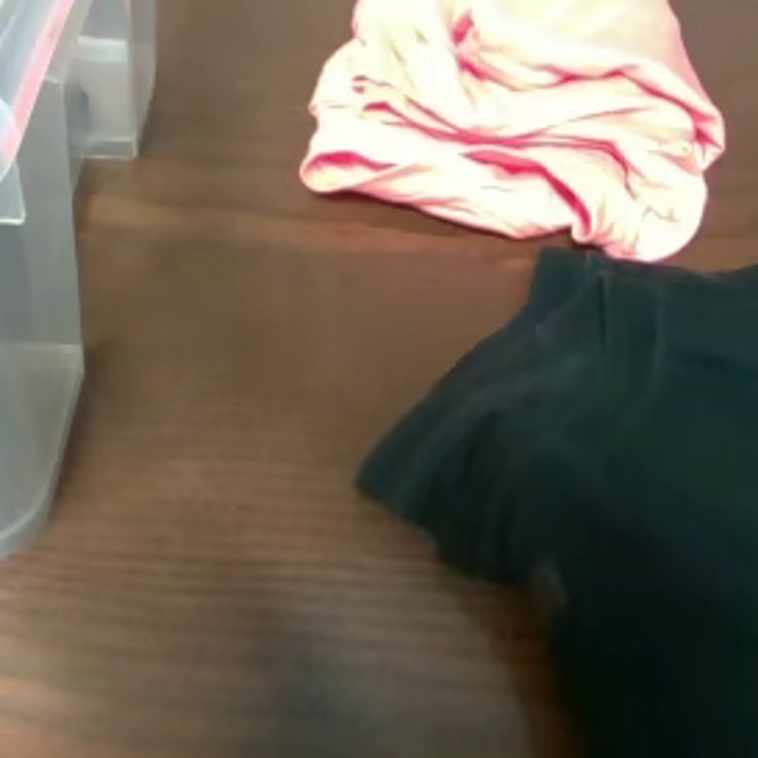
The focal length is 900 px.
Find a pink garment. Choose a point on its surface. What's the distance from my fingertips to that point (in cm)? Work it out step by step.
Where the fingertips would meet: pixel (314, 666), depth: about 9.5 cm
Pink garment: pixel (512, 106), depth: about 32.3 cm
Ahead = object depth - fingertip depth = 32.3 - 9.5 = 22.8 cm
Right of the fingertips: about 7.0 cm
Down from the fingertips: about -11.7 cm
Straight-line distance = sqrt(ahead^2 + right^2 + down^2) = sqrt(22.8^2 + 7.0^2 + (-11.7)^2) = 26.6 cm
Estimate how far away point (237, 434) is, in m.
0.26
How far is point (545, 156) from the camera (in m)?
0.31
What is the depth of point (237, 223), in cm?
32.4
